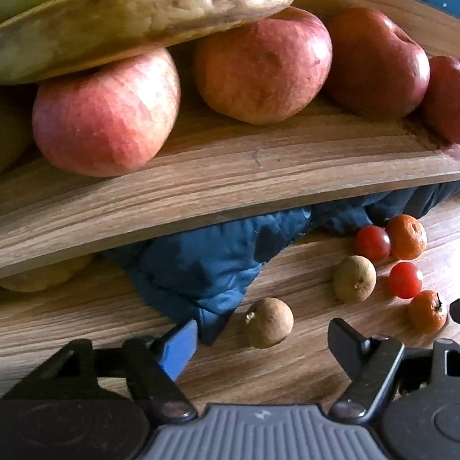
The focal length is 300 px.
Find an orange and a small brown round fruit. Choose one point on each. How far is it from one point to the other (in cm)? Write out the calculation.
Orange: pixel (407, 235), depth: about 18.5 cm
Small brown round fruit: pixel (354, 275), depth: about 16.9 cm
Difference in the image plane: about 5.1 cm
Depth difference = 18.5 - 16.9 = 1.6 cm
Straight-line distance = sqrt(difference in the image plane^2 + depth difference^2) = sqrt(5.1^2 + 1.6^2) = 5.3 cm
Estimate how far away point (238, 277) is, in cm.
16.8
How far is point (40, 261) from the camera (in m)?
0.106
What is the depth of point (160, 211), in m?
0.118
